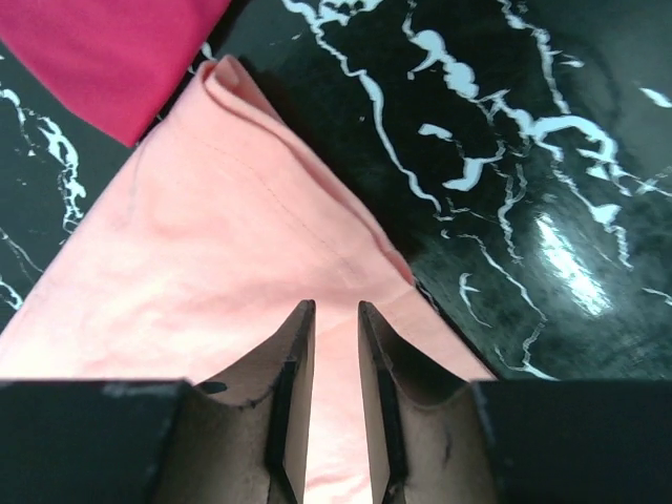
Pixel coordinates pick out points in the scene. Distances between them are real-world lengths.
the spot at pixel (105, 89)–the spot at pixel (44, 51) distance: 2.8 centimetres.
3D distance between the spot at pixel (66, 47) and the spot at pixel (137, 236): 9.0 centimetres.
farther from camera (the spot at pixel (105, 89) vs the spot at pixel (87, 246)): The spot at pixel (87, 246).
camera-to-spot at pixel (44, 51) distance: 16.9 centimetres.
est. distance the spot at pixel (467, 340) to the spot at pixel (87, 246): 21.2 centimetres.
